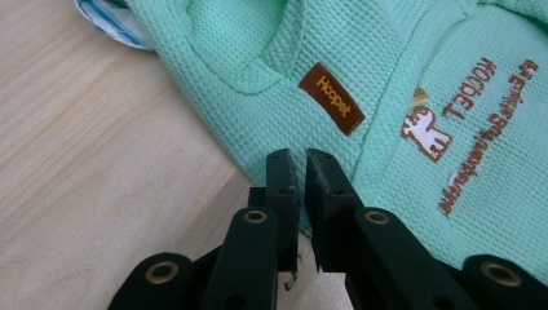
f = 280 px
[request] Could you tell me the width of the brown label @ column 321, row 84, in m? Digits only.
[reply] 0.010
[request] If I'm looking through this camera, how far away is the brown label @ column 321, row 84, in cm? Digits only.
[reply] 10.2
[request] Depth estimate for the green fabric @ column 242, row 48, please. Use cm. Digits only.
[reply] 10.7
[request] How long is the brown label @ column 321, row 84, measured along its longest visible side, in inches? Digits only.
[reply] 1.0
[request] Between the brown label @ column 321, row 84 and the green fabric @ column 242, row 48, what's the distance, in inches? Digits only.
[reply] 1.3
